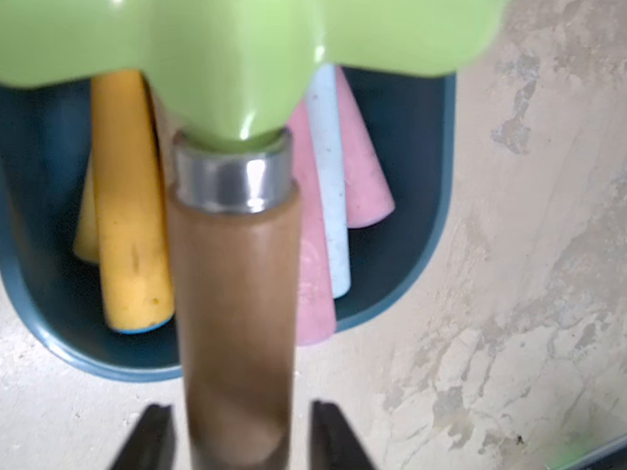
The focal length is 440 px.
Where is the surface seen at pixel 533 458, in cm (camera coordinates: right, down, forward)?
(15.7, 15.1, 38.2)

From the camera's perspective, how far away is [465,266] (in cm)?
29.9

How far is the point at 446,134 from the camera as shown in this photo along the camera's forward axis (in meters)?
0.176

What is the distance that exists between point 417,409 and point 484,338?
0.205ft

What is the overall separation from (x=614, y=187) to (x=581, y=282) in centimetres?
6.7

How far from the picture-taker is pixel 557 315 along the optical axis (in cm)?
35.3

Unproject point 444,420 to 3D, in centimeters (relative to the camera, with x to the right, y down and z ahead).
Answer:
(8.2, 11.1, 32.6)

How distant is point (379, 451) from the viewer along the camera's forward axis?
30.6cm

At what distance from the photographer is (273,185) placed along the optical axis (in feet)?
0.205

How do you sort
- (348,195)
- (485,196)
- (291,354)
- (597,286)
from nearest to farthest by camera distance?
1. (291,354)
2. (348,195)
3. (485,196)
4. (597,286)

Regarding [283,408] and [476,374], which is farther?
[476,374]

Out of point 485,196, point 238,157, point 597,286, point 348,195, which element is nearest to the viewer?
point 238,157

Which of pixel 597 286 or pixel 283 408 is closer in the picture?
pixel 283 408

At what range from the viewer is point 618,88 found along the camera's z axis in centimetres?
32.0

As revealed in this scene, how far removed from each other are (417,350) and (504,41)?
181mm

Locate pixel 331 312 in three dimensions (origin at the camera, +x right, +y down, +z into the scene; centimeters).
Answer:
(0.5, 2.5, 16.7)

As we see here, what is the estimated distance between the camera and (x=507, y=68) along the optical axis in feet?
0.893

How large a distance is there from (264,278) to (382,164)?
0.141m

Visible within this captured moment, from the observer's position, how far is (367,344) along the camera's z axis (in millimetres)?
279

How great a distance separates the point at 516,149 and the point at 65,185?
10.19 inches

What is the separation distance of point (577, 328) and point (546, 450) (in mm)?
92

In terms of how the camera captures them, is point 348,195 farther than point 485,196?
No

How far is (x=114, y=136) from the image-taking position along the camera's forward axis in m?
0.135
